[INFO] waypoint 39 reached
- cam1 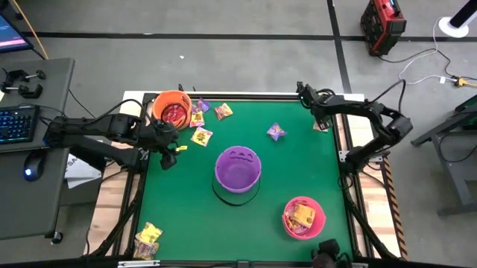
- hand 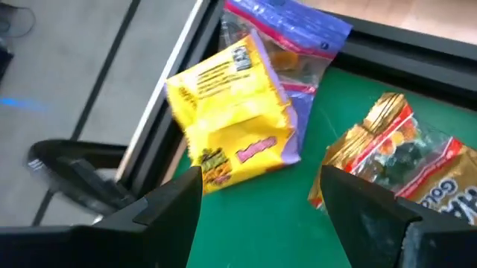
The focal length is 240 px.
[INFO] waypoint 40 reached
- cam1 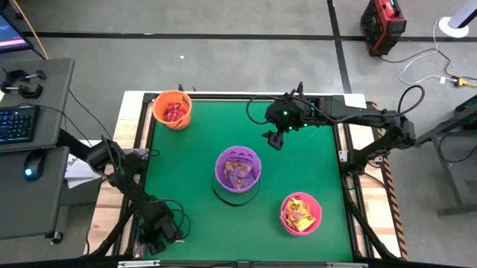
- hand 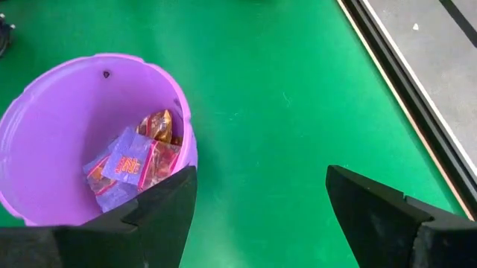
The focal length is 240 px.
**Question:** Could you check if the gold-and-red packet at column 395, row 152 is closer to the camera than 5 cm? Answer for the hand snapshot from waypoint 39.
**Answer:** no

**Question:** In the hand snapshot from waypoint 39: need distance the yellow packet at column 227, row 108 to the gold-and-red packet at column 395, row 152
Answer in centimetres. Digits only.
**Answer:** 8.6

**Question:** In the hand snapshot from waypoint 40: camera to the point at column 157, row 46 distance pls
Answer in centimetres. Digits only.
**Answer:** 41.0

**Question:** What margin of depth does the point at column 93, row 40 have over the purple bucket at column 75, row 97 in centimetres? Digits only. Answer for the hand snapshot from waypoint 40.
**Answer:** 14.4

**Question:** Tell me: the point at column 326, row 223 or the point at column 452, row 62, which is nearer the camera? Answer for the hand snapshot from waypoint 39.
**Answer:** point at column 452, row 62

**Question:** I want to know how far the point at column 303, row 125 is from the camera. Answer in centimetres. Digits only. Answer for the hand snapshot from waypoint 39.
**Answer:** 13.8

